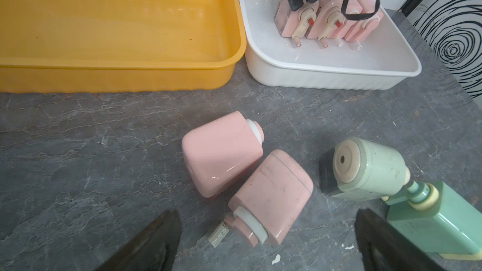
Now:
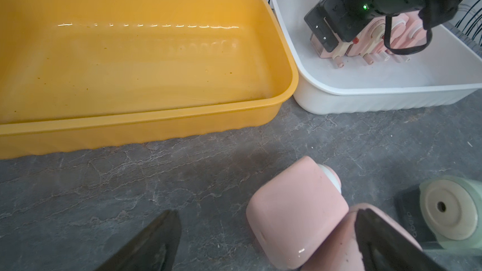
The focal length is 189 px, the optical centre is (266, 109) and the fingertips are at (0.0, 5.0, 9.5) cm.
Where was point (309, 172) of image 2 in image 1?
[235, 122]
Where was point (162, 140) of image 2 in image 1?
[115, 92]
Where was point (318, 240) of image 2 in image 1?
[232, 172]
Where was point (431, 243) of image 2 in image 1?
[335, 188]
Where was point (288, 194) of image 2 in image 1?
[213, 136]
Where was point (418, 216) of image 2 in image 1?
[331, 170]
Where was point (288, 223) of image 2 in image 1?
[208, 157]
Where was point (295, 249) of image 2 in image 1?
[210, 176]
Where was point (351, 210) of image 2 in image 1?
[265, 154]
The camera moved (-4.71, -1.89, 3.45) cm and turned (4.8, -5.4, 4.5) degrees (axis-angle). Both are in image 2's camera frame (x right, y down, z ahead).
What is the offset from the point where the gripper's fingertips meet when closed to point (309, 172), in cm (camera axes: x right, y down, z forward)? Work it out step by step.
In image 1: (235, 122)
Lens distortion: small
With the camera's turn undone = (235, 122) rotated by (-4.8, 5.4, -4.5) degrees = (255, 140)
Parallax in x = 255 - 309 = -54 px
Pixels from centre = 255 - 266 = -11 px
Depth = (focal length × move right - pixels from centre × move ahead) / parallax = (189 × (-4.71) - (-11) × 3.45) / (-54) = (-890.19 - (-37.95)) / (-54) = -852.24 / (-54) = 15.8 cm
Right of the camera ≈ 3.6 cm
Down from the camera ≈ 4.9 cm
From the fingertips = (right, down, depth) - fingertips = (3.6, 4.9, 15.8) - (0.0, 5.0, 9.5) = (3.6, -0.1, 6.3) cm
If I closed now, would that point be between the fingertips? no
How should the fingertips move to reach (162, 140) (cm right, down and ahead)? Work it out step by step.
In image 1: (115, 92)
Lens distortion: small, but non-square pixels can throw off triangulation
Depth by eye ≈ 22.1 cm
Right of the camera ≈ -12.1 cm
Down from the camera ≈ 3.3 cm
From the fingertips = (right, down, depth) - fingertips = (-12.1, 3.3, 22.1) - (0.0, 5.0, 9.5) = (-12.1, -1.7, 12.6) cm
If I closed now, would that point be between the fingertips? no
